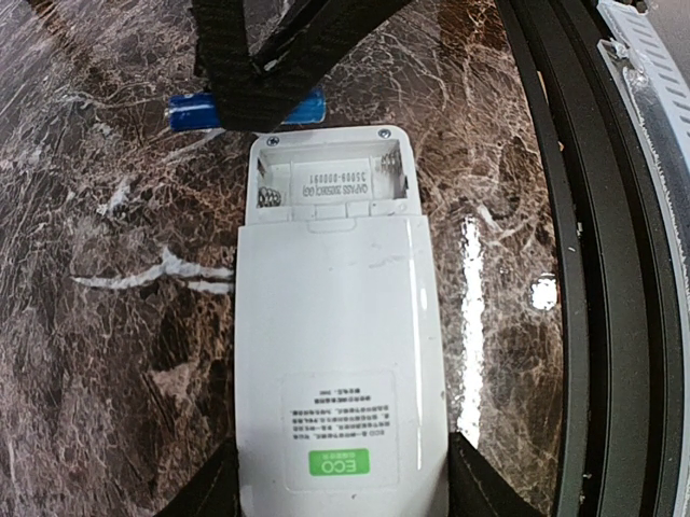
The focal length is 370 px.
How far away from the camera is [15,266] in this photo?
12.7 cm

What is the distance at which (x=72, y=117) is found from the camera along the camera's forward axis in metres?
0.155

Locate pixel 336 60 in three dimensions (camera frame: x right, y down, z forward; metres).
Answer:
(0.000, -0.045, 0.076)

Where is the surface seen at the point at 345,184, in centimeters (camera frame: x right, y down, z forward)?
(0.3, -2.4, 11.6)

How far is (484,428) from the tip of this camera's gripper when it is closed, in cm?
4.2

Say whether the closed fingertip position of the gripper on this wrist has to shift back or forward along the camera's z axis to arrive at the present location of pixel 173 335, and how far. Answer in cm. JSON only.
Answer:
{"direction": "forward", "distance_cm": 2.0}

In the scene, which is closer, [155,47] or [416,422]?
[416,422]

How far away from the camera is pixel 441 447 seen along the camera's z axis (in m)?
0.082

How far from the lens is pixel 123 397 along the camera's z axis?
10.6 cm

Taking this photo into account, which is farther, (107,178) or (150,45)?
(150,45)

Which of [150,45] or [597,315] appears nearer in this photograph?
[597,315]

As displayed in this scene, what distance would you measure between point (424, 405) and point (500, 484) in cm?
2.8

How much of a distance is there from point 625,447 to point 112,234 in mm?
205

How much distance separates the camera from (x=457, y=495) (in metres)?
0.078

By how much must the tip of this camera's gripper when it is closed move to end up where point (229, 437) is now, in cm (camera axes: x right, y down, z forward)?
(-3.5, 0.0, 0.8)

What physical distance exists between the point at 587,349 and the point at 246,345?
0.107m

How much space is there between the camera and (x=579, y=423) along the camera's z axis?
0.093 meters

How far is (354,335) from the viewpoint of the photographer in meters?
0.092

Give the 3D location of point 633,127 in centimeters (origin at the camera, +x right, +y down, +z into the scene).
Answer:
(14.1, -6.3, 12.7)

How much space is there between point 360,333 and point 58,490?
13.2 cm

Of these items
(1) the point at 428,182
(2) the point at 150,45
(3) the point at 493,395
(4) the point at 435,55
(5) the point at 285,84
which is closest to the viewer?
(5) the point at 285,84

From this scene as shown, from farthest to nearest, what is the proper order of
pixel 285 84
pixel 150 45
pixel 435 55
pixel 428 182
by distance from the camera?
pixel 150 45
pixel 435 55
pixel 428 182
pixel 285 84

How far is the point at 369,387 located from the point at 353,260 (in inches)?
1.32

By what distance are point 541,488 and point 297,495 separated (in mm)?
75

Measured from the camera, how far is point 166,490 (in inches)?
3.74

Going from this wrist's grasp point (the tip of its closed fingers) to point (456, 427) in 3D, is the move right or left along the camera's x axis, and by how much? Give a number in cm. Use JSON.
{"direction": "right", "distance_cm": 3.3}

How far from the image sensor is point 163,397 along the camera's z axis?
0.347ft
